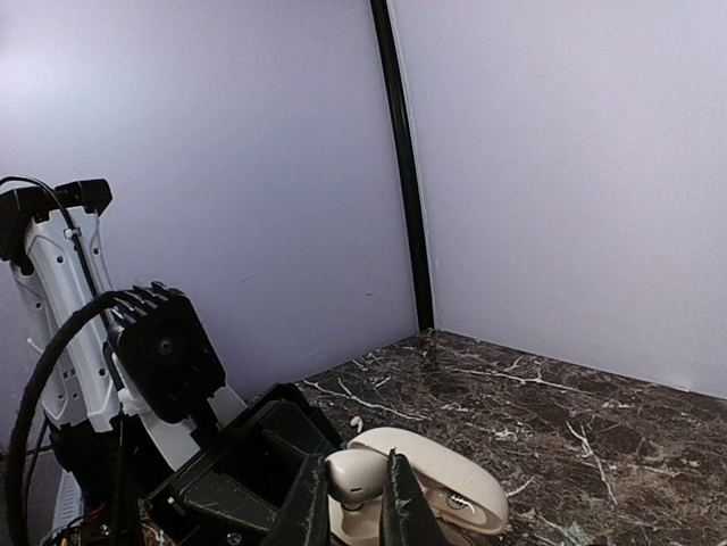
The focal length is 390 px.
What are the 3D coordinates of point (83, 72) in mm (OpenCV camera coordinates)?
(-481, -360, 517)

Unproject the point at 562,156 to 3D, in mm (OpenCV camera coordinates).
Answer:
(362, -203, 585)

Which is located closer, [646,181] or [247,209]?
[646,181]

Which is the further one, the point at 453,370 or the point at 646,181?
the point at 453,370

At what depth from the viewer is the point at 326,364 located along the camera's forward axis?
0.85 m

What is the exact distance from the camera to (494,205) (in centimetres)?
73.9

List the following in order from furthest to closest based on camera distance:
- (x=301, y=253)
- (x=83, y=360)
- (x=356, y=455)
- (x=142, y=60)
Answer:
(x=301, y=253)
(x=142, y=60)
(x=83, y=360)
(x=356, y=455)

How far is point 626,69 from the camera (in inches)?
17.39

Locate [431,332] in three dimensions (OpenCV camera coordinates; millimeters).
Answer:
(185, 138, 901)

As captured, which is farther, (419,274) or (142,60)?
(419,274)

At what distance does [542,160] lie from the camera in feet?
2.04

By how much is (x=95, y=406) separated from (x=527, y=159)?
2.387 feet

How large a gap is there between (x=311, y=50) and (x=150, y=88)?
0.36 m

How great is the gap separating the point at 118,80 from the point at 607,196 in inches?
34.07

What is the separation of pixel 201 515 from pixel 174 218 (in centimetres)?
61.1

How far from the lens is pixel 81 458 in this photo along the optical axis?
0.36m

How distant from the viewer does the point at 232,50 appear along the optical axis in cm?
66.6

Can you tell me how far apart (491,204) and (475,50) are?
31.8cm

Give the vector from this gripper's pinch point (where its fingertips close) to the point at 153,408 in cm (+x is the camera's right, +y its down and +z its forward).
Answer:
(-8.0, 0.2, 4.3)

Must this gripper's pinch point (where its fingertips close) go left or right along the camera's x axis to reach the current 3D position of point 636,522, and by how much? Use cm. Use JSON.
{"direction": "right", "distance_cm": 28.2}

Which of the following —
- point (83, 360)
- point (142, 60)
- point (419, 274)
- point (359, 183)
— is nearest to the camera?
point (83, 360)

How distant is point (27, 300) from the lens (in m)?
0.29

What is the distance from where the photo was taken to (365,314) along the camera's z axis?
2.937 feet

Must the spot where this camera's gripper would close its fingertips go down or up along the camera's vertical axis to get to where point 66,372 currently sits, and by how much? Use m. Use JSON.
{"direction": "down", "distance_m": 0.055}

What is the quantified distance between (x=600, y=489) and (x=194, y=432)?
1.355 feet

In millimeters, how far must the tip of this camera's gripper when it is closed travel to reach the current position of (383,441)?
19

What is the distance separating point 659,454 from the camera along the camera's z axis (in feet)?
1.10
